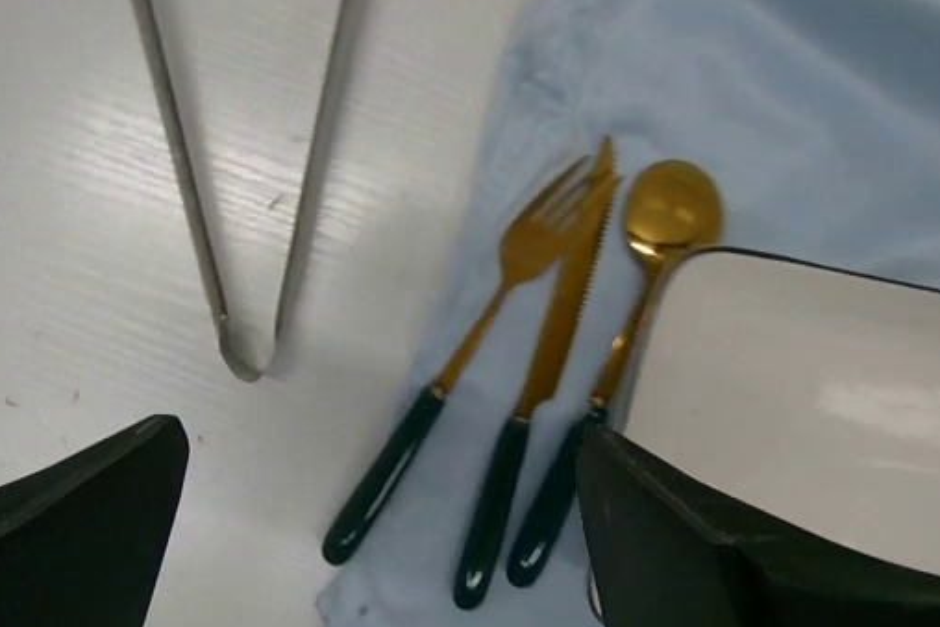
Compared with the jaws, the blue cloth @ 748,43 is further to the right in the image.
As viewed by the camera, the gripper fingers sit, relative to the white plate @ 826,396, on the left.
Looking at the image, the white plate @ 826,396 is positioned relative to the blue cloth @ 748,43 in this vertical direction: down.
